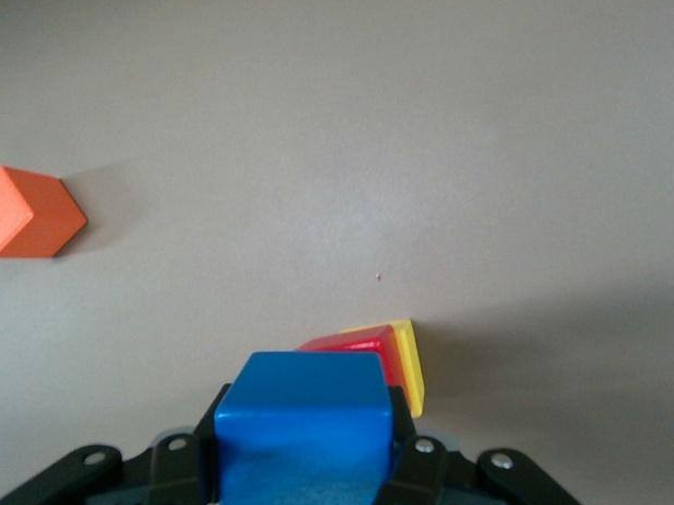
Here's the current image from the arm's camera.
| the blue block at pixel [301, 423] depth | 11.8 centimeters |
| farther item, the point at [649, 209] vs the point at [114, 12] | the point at [114, 12] |
| the point at [213, 466] vs the point at [247, 308] closest | the point at [213, 466] |
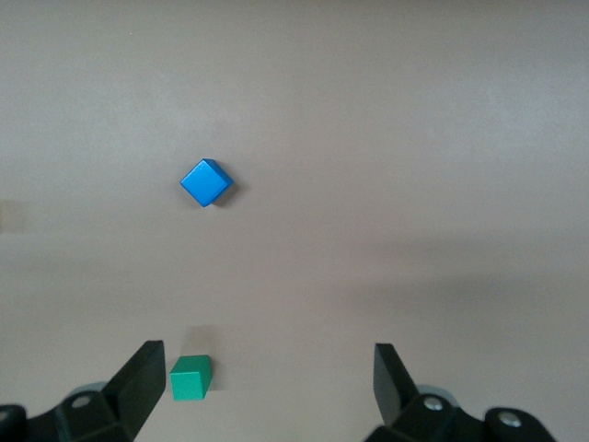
| the green cube at pixel [190, 378] depth | 55.7 centimeters |
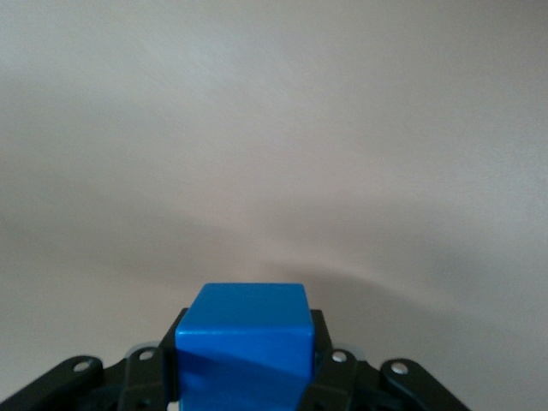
| the point at [285, 366] depth | 11.6 centimeters |
